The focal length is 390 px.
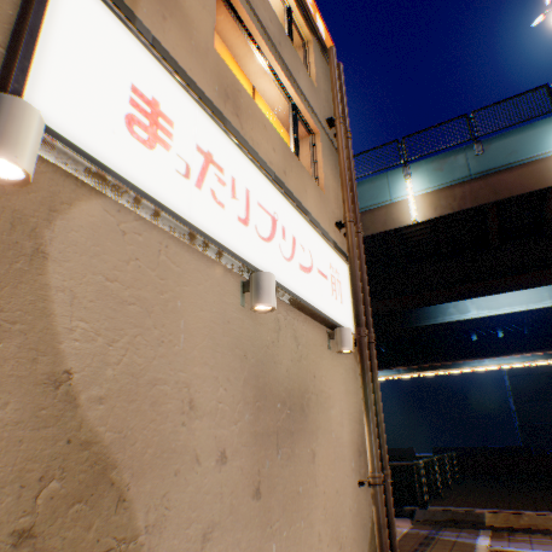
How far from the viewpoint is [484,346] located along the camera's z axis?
29.5m

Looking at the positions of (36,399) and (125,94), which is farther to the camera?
(125,94)

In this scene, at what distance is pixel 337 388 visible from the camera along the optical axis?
256 inches

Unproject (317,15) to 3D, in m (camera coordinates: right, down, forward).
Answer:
(1.08, -6.80, 10.55)

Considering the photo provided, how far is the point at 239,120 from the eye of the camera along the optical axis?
5436mm

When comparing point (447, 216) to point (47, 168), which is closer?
point (47, 168)

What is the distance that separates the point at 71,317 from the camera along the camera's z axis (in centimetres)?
255

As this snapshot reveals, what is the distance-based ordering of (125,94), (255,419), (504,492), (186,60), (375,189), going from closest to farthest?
(125,94) → (255,419) → (186,60) → (504,492) → (375,189)

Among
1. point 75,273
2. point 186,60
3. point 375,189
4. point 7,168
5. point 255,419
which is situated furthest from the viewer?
point 375,189

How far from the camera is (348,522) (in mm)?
5705

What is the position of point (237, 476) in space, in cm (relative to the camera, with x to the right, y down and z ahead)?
(-38, 196, 366)

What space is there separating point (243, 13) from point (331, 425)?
6741mm

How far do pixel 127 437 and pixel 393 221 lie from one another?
537 inches

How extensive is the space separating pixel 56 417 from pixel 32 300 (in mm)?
728

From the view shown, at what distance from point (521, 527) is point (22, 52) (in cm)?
1118

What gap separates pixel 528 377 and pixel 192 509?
52.5m

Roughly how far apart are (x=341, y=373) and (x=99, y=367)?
16.2ft

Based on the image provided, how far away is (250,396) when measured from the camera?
416cm

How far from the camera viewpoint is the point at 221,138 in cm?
439

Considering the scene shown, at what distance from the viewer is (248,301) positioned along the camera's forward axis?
4.57m

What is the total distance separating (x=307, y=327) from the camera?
593 cm

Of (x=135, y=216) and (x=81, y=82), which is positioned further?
(x=135, y=216)

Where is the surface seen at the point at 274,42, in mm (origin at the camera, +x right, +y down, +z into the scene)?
(-23, -4314, 7460)
